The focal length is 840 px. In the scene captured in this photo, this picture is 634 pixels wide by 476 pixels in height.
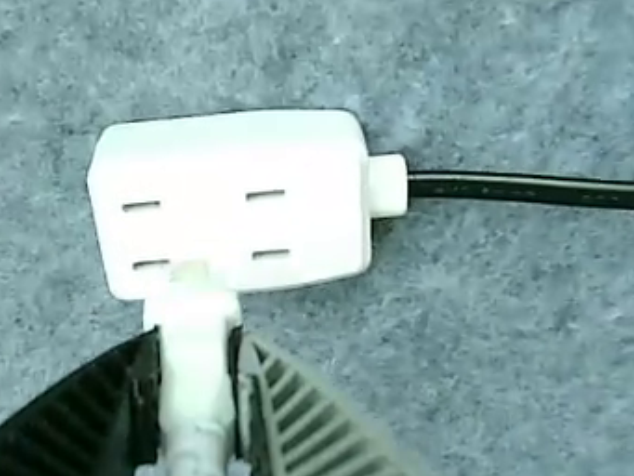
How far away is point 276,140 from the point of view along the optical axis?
14.8 cm

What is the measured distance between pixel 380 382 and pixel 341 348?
12 millimetres

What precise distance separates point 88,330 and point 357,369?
2.34 inches

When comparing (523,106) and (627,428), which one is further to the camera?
(627,428)

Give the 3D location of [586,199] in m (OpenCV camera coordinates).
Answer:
(0.052, -0.007, 0.171)

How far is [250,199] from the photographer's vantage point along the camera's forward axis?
0.148 metres

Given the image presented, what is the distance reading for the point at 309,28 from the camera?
0.508 ft

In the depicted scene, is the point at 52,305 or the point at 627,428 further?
the point at 627,428

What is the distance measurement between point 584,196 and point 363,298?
0.047 meters

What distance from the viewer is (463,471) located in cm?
19.8

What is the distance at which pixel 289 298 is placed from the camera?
177 mm

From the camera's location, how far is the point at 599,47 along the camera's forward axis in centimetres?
16.1

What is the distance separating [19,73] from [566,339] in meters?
0.124

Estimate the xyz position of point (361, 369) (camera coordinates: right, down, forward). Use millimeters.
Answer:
(10, 29, 185)

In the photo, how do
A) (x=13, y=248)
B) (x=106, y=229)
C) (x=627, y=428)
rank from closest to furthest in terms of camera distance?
(x=106, y=229) < (x=13, y=248) < (x=627, y=428)

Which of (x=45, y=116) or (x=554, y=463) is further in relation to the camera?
(x=554, y=463)

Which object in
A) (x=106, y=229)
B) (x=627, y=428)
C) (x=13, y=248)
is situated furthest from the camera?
(x=627, y=428)

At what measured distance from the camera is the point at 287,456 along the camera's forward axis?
0.333 ft

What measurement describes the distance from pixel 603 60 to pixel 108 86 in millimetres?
91

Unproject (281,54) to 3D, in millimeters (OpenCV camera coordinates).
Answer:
(-7, -34, 156)

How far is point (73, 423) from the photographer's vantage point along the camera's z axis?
0.106 meters

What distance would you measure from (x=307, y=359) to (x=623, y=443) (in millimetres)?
74

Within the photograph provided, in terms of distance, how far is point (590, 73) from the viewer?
0.162 metres
